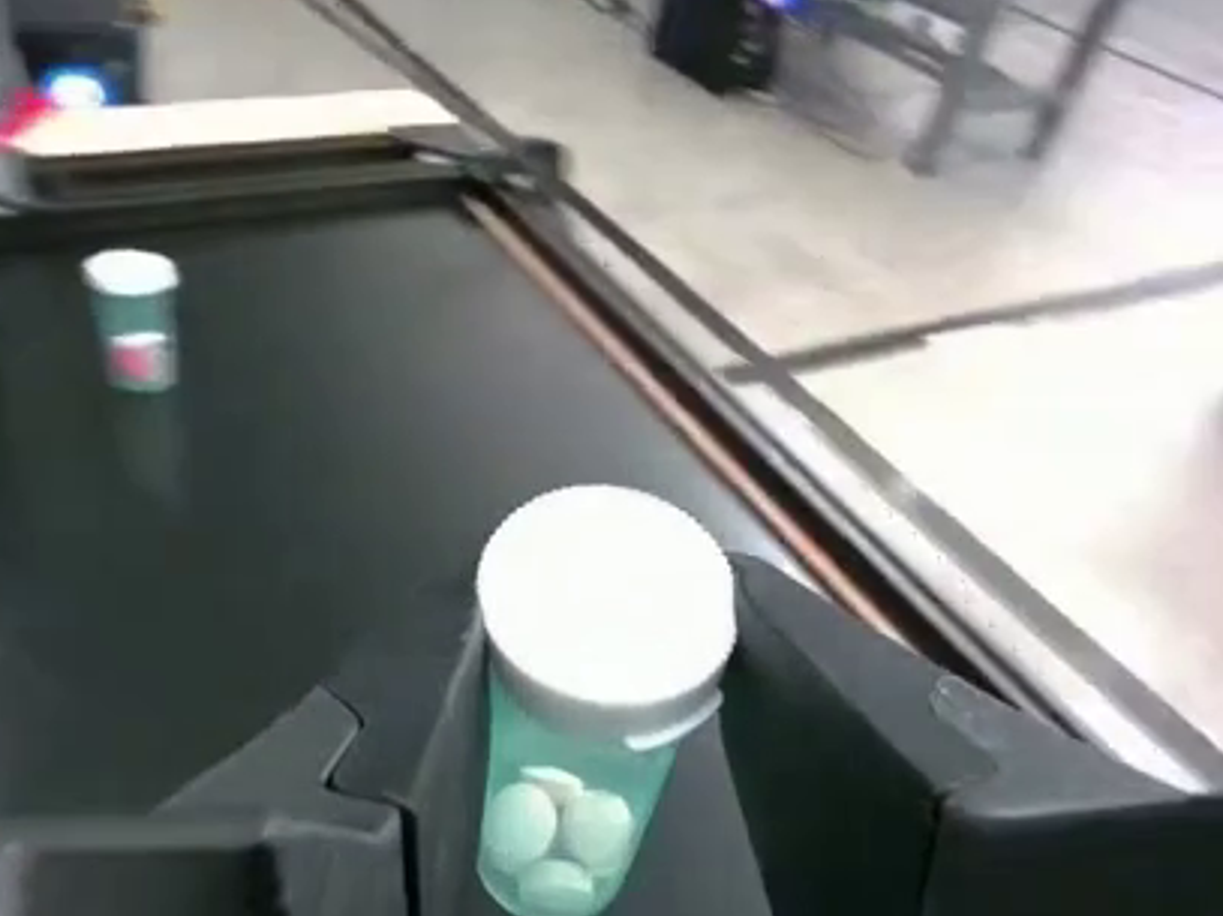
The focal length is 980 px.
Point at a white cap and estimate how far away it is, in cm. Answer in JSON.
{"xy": [602, 566], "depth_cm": 9.8}
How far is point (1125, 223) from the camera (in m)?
2.900
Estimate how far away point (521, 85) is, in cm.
313.9
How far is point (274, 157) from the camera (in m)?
0.643
